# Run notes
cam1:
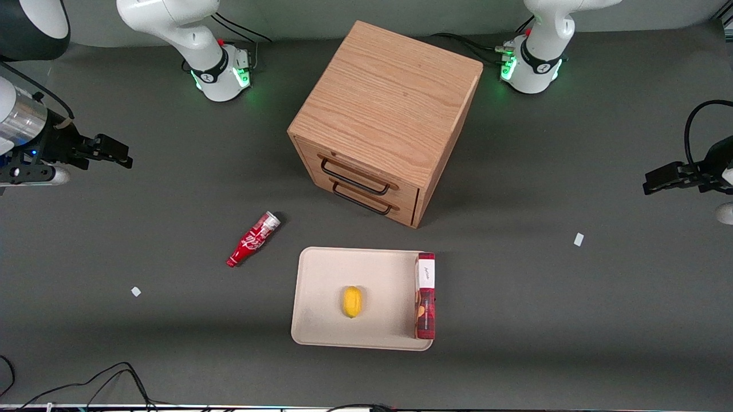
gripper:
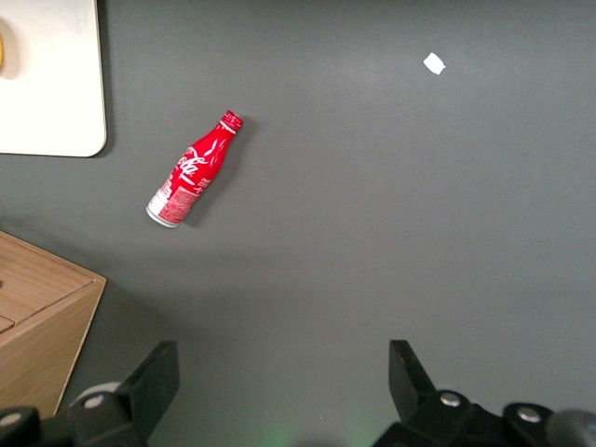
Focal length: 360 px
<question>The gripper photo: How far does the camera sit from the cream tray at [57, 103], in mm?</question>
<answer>527 mm</answer>
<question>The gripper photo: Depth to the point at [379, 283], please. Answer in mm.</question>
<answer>577 mm</answer>
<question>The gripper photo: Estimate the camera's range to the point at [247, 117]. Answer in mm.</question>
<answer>532 mm</answer>
